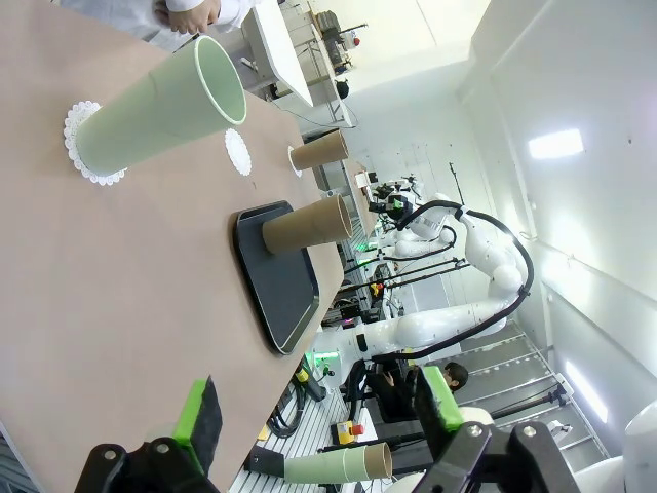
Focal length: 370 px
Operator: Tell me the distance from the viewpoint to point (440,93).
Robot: around 4.738 metres
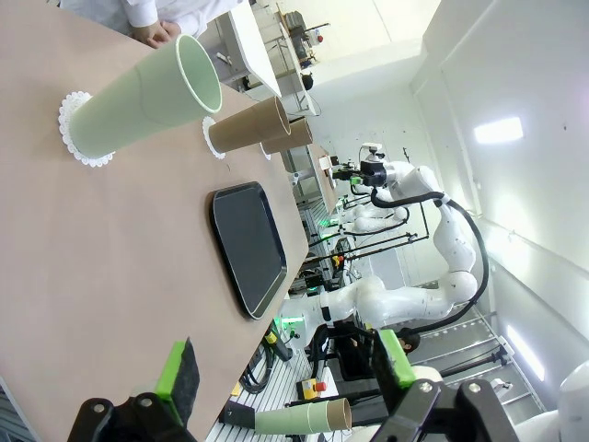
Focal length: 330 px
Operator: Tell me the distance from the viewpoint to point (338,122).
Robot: around 5.051 metres
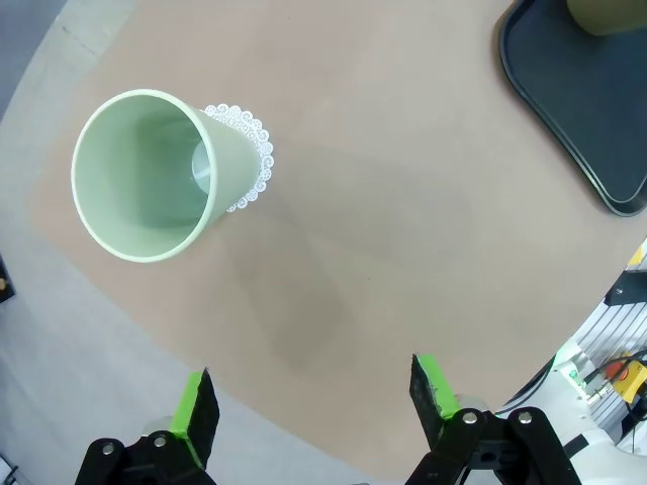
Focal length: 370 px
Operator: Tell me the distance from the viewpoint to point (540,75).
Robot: around 0.271 metres
